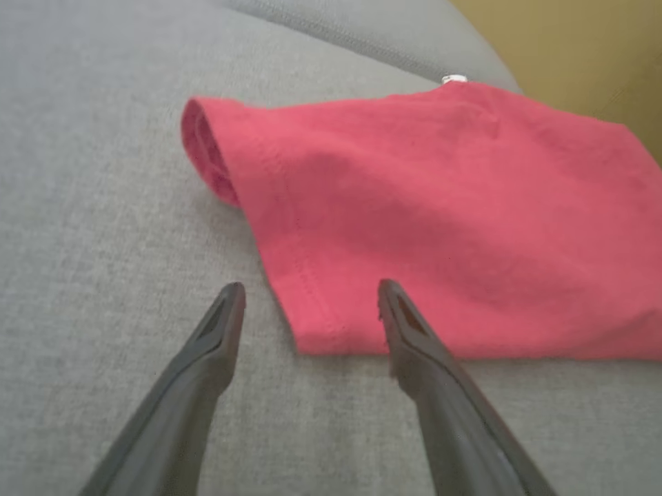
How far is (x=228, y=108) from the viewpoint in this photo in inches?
4.95

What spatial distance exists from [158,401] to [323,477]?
6.2cm

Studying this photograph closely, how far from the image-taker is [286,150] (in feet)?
0.405

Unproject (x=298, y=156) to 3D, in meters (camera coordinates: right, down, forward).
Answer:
(-0.012, -0.033, 0.124)

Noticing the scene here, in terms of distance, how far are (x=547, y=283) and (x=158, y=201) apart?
0.163 meters

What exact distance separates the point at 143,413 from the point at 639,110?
742 millimetres

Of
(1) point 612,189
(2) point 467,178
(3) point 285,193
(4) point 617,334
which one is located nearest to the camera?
(3) point 285,193

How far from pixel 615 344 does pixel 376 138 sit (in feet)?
0.510

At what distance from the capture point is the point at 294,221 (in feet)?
0.423

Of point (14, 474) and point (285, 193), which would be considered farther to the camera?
point (285, 193)

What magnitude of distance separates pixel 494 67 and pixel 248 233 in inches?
25.24

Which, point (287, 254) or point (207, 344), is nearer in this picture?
point (207, 344)

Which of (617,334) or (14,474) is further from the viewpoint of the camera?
(617,334)

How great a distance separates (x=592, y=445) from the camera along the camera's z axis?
5.52 inches

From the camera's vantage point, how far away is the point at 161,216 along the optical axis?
0.412 ft

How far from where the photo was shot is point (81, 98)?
0.485 feet

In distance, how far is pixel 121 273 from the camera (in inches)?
4.26

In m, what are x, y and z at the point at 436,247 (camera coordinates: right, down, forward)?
(0.043, 0.000, 0.143)

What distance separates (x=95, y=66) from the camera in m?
0.165

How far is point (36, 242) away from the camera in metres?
0.103

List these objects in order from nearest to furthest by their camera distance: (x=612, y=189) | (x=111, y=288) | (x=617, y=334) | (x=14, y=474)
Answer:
1. (x=14, y=474)
2. (x=111, y=288)
3. (x=617, y=334)
4. (x=612, y=189)

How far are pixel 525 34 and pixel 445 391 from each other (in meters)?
0.876

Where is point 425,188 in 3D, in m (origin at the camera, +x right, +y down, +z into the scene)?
(0.038, -0.024, 0.140)
